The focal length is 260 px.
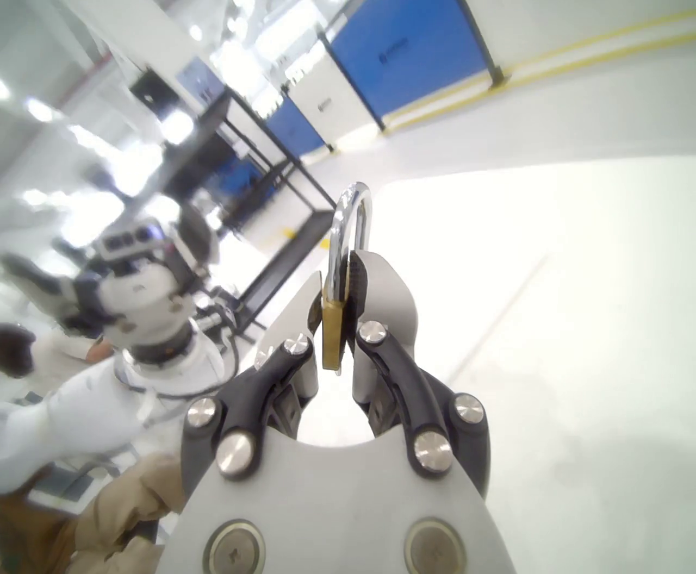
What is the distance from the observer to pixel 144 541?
583 millimetres

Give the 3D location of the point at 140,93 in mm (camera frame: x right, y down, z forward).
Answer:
(-2207, -1938, 2671)

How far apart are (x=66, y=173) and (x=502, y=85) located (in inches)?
227.78

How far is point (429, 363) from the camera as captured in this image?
0.29 m

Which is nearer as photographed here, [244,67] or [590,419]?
[590,419]

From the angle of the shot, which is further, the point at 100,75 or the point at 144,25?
the point at 100,75

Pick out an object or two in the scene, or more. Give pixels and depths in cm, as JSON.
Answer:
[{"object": "steel shackle", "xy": [333, 332], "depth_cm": 10.4}]

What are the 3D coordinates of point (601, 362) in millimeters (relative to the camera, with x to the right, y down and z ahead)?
(201, 70, 192)

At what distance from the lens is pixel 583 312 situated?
0.22 meters

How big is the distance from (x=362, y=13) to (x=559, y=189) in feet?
8.49

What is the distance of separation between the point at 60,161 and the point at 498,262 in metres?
5.92

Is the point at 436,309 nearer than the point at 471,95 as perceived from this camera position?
Yes

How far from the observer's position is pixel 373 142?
301.0cm

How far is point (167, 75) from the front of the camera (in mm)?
2415

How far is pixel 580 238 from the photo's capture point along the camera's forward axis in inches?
10.06

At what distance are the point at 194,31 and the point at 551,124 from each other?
480.2 centimetres

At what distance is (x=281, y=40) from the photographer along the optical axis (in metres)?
3.58

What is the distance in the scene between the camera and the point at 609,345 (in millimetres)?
194
